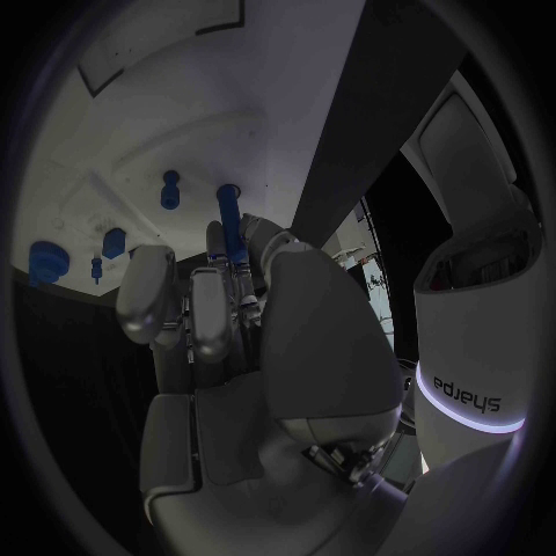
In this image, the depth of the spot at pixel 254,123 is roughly 8 centimetres.
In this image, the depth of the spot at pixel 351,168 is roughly 15 centimetres.
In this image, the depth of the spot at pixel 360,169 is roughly 16 centimetres.
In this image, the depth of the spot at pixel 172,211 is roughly 12 centimetres.
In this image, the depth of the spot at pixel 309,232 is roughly 29 centimetres.
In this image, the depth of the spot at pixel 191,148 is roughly 8 centimetres.
